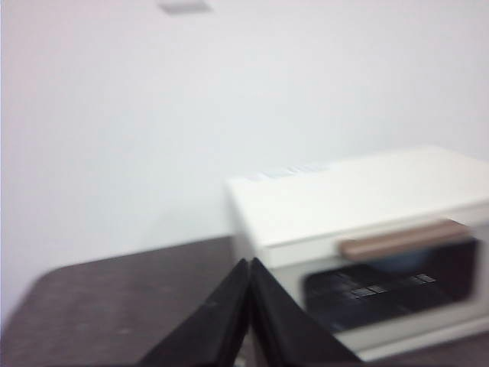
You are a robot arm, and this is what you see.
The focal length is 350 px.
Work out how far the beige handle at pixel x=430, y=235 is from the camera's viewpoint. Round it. Roughly 35 cm
